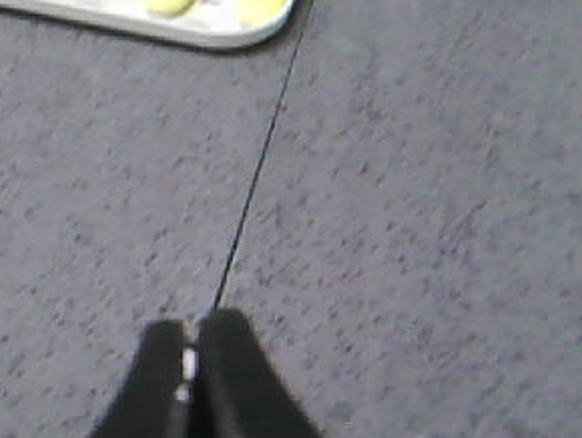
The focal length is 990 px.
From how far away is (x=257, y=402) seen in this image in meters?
0.093

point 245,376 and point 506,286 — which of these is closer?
point 245,376

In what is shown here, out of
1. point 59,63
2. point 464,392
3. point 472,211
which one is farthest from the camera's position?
point 59,63

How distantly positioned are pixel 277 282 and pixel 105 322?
0.063m

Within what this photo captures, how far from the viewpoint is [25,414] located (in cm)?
30.9

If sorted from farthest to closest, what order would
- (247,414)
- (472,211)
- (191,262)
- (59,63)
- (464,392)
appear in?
(59,63) > (472,211) > (191,262) > (464,392) > (247,414)

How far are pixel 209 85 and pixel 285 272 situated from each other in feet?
0.377

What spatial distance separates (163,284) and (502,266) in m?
0.124

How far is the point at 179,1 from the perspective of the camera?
474mm

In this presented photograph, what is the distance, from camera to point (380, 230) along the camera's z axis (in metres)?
0.383

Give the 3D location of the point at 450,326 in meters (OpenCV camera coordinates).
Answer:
(0.054, 0.036, 0.352)

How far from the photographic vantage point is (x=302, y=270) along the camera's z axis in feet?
1.196

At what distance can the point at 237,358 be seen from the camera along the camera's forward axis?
0.102 meters

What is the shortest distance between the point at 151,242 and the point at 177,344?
0.869 ft

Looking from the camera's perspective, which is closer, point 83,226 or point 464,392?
point 464,392

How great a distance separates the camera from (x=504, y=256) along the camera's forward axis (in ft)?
1.246

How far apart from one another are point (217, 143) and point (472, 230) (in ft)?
0.352

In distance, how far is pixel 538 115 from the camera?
44.6 cm

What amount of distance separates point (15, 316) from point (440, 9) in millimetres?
277

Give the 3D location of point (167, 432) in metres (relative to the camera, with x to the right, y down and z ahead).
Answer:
(-0.011, 0.018, 0.088)

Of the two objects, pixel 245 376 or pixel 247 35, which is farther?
pixel 247 35

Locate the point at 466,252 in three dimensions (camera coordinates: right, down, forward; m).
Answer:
(0.065, 0.012, 0.380)

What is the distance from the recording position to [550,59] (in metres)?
0.479
